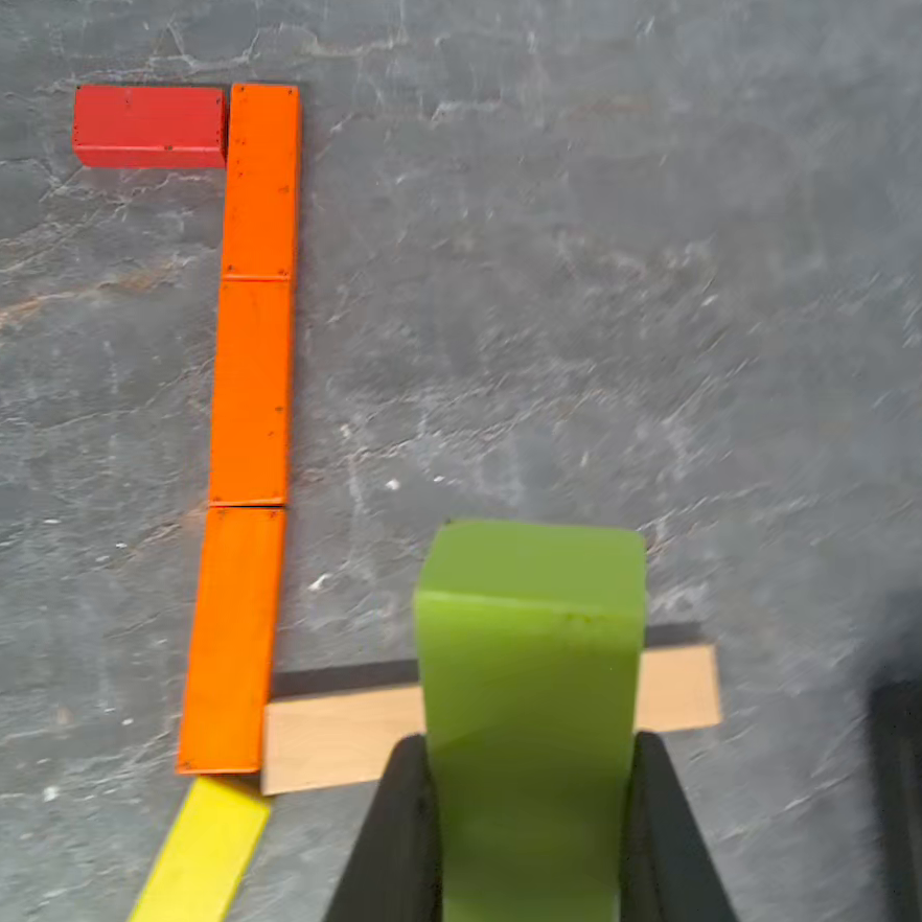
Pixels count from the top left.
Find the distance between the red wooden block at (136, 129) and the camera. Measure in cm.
Around 31.3 centimeters

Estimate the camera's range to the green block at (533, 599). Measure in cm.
Around 7.5 centimeters

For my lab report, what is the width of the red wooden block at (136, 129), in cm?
Around 3.4 centimeters

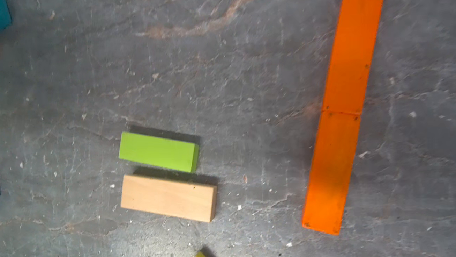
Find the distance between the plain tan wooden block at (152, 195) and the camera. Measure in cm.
Around 22.0 centimeters

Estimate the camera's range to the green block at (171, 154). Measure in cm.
Around 21.9 centimeters

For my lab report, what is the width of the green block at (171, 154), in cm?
Around 2.5 centimeters

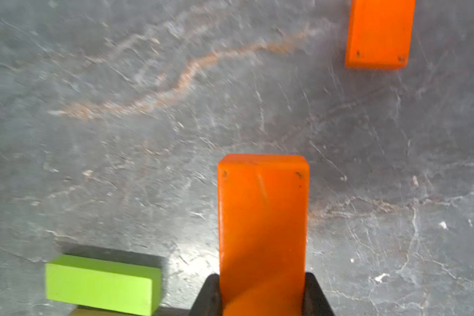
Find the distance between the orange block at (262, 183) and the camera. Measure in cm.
Around 7.5 centimeters

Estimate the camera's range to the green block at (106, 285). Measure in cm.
Around 16.3 centimeters

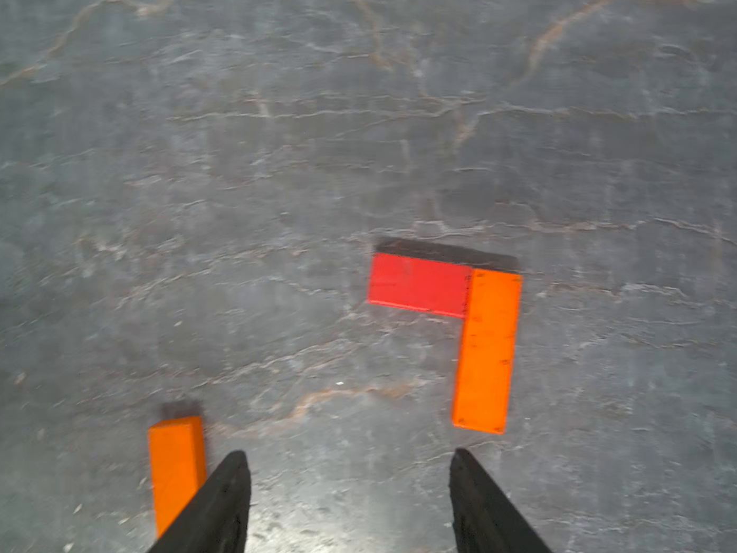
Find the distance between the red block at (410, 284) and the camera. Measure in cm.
Around 22.3 centimeters

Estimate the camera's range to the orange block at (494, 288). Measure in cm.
Around 22.0 centimeters

